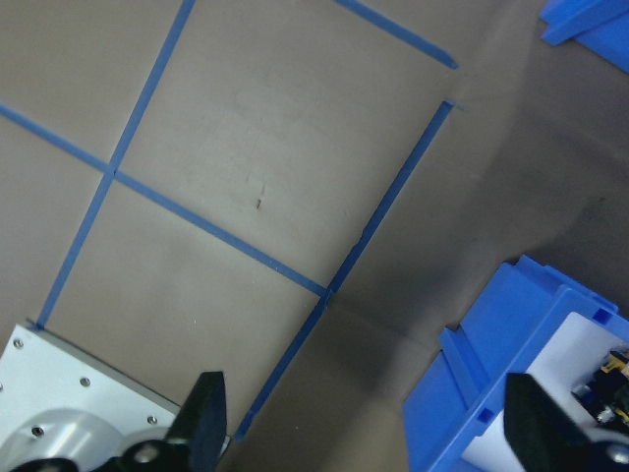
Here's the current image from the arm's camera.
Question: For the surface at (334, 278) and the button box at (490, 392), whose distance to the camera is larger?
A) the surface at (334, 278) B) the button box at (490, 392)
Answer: A)

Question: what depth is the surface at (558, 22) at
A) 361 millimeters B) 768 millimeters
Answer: A)

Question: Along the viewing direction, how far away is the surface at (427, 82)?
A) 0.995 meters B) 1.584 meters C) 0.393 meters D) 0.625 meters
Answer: C)

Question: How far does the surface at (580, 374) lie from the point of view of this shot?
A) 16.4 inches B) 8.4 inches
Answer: A)

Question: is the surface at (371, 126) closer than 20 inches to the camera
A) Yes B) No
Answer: A)

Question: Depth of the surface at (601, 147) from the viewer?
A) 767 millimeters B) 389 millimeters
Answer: B)

